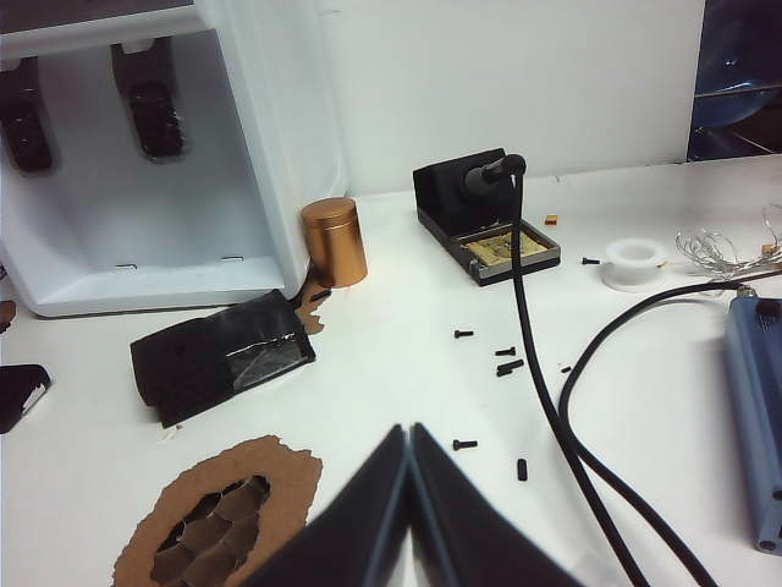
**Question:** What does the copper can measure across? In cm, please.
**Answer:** I'd estimate 4.4 centimeters.

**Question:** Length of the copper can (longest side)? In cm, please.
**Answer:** It measures roughly 7.5 centimeters.

